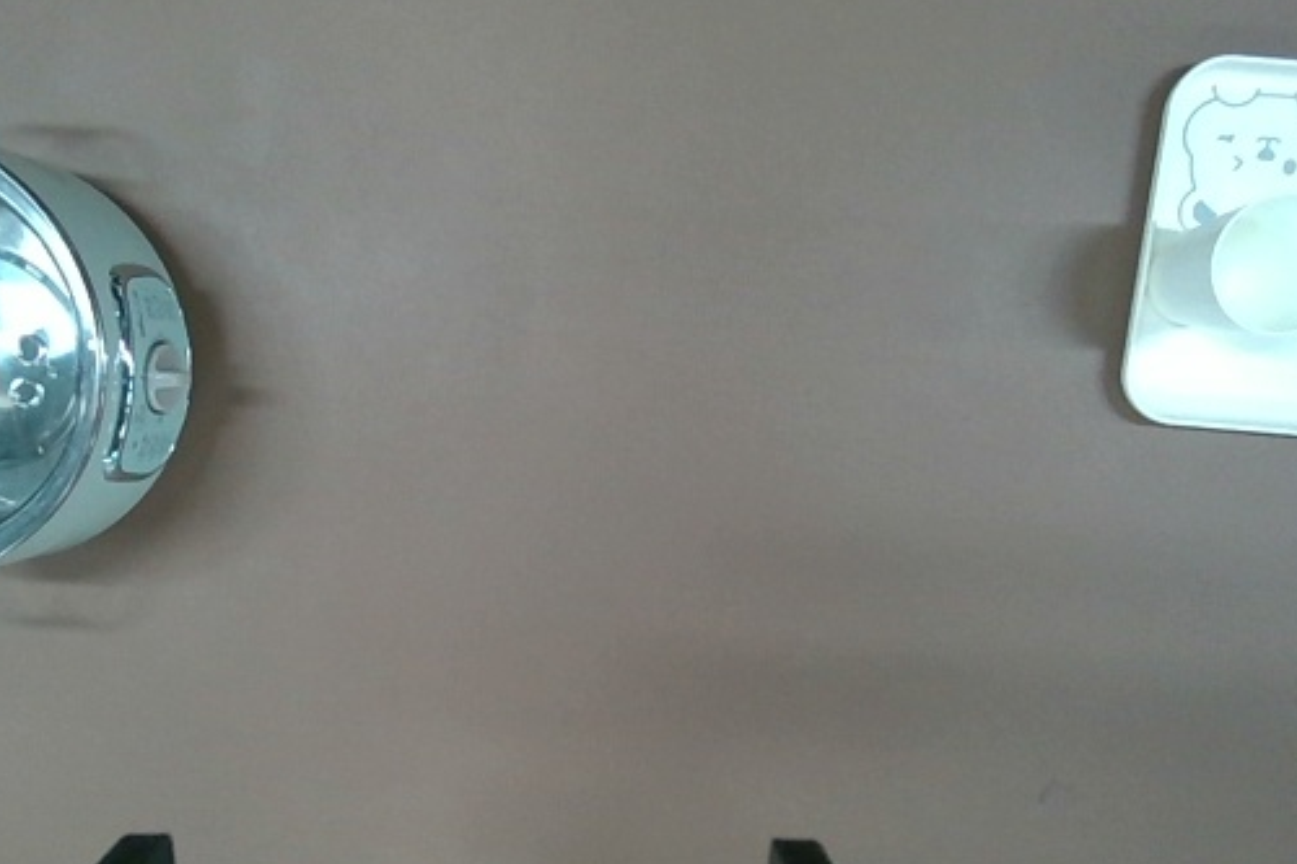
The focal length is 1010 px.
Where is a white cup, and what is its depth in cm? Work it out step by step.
Pixel: (1272, 268)
Endpoints: (1252, 206), (1252, 333)
Size in the image = 333 - 206 = 127 px
True size ≈ 6.8 cm
Depth = focal length * true size / size in the image = 1010 * 6.8 / 127 = 54.1 cm
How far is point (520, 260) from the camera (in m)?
0.64
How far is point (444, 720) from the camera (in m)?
0.68
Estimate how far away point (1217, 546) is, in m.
0.65
